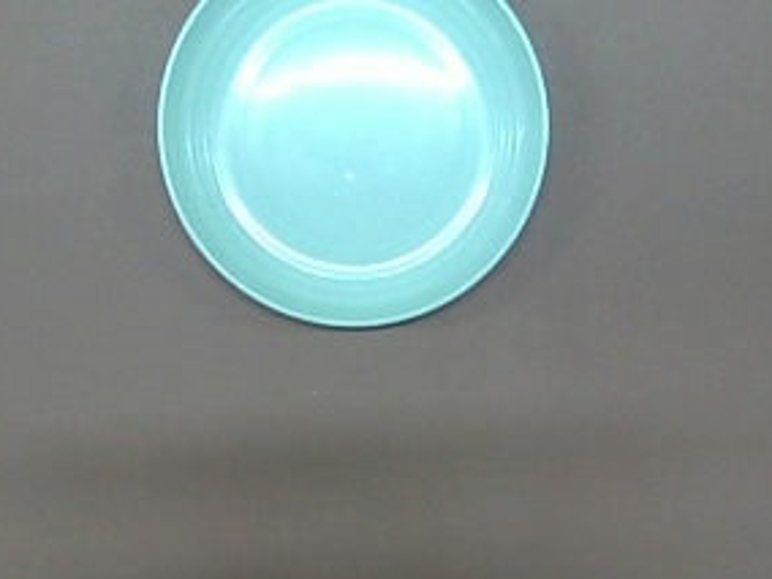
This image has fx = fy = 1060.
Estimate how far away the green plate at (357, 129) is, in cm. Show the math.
Physical span ≈ 19.9 cm
Edges: (166, 65), (540, 190)
Apparent span = √((540 - 166)² + (190 - 65)²) = 394 px
Depth = focal length · physical span / apparent span = 1060 · 19.9 / 394 = 53.5 cm
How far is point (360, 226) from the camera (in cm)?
55.6
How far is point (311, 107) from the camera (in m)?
0.54
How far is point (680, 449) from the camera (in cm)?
58.8
